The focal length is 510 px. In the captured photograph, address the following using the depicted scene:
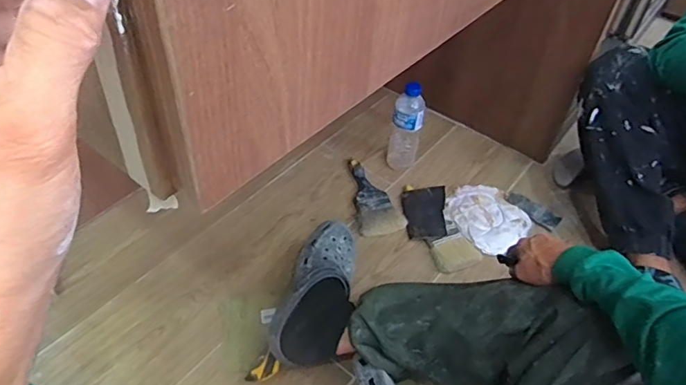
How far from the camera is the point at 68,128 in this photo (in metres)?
0.152

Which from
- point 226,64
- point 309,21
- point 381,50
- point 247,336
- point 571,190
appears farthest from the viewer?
point 571,190

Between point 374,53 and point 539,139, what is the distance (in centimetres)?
100.4

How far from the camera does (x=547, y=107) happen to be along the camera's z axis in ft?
3.782

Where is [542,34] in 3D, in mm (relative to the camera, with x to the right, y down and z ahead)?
(407, -324, 1036)

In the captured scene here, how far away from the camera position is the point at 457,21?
0.402 meters

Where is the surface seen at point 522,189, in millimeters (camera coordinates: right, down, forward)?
(418, -8, 1179)

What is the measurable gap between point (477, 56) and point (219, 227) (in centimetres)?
68.7

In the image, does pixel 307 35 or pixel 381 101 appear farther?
pixel 381 101

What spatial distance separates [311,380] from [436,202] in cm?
44.9

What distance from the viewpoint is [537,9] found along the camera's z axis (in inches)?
39.45

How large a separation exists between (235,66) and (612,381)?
571mm

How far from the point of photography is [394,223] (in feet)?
3.383

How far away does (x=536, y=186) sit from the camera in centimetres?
117.8

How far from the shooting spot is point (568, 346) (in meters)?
0.611

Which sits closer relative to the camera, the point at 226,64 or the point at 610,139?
the point at 226,64

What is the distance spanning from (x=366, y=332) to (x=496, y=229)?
44.0cm

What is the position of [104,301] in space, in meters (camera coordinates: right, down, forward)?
(-0.416, 0.190, 0.878)

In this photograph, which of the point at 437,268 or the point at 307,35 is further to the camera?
the point at 437,268

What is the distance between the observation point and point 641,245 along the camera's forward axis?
0.923 meters

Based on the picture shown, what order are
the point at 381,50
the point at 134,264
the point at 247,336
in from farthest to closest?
1. the point at 134,264
2. the point at 247,336
3. the point at 381,50

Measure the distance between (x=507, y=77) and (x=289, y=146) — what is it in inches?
38.39

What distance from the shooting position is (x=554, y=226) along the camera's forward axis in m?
1.073
